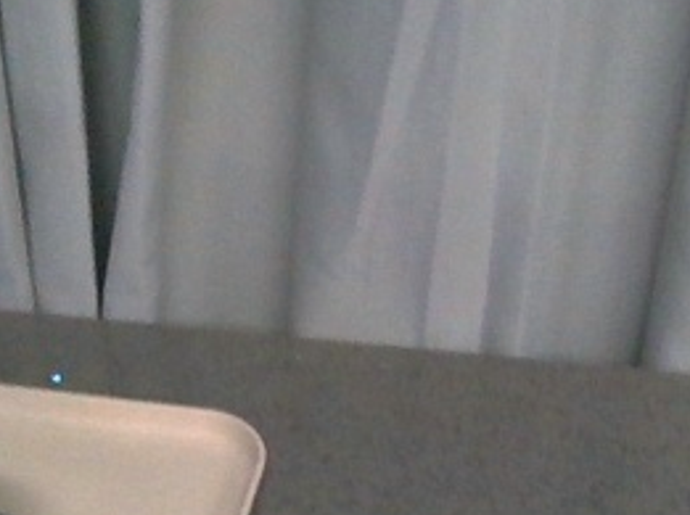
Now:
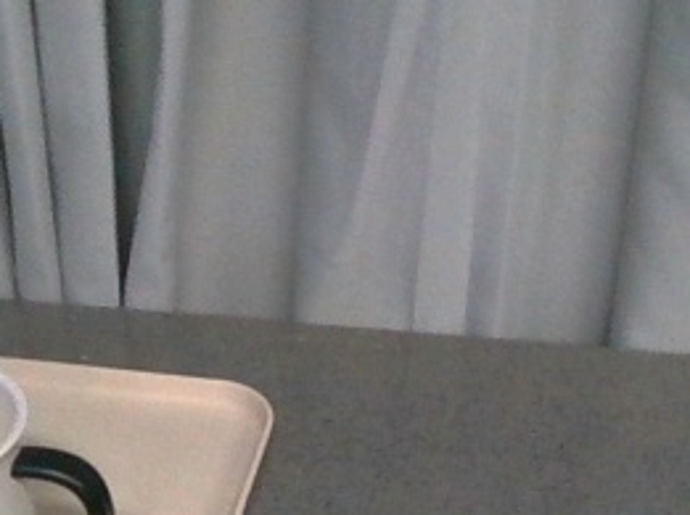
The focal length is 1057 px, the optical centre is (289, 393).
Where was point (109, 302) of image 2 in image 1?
[85, 310]
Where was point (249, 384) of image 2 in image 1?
[239, 413]
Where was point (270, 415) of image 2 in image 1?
[262, 452]
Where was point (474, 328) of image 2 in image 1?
[493, 344]
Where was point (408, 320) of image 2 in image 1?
[419, 334]
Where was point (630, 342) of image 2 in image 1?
[667, 361]
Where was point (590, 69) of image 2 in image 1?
[629, 58]
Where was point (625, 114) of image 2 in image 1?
[668, 110]
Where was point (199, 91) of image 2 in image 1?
[183, 80]
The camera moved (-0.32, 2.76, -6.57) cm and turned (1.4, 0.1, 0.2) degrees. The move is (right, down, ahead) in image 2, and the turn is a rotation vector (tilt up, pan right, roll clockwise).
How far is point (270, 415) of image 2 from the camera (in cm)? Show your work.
Match in image 1: (262, 452)
Lens distortion: small
With the camera's turn undone = (262, 452) rotated by (-1.4, -0.1, -0.2) degrees = (260, 478)
Disparity in y = 478 − 415 = 63 px
Pixels from centre = 478 − 393 = 85 px
Depth = (focal length × move down − pixels from centre × move ahead) ÷ disparity = (1057 × 2.76 − 85 × (-6.57)) ÷ 63 = (2917.32 − (-558.45)) ÷ 63 = 3475.77 ÷ 63 = 55.2 cm
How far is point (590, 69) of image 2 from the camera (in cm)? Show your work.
Match in image 1: (629, 58)
Lens distortion: small
With the camera's turn undone = (629, 58) rotated by (-1.4, -0.1, -0.2) degrees = (623, 85)
Disparity in x = 623 − 590 = 33 px
Pixels from centre = 623 − 289 = 334 px
Depth = (focal length × move right − pixels from centre × move ahead) ÷ disparity = (1057 × (-0.32) − 334 × (-6.57)) ÷ 33 = (-338.24 − (-2194.38)) ÷ 33 = 1856.14 ÷ 33 = 56.2 cm
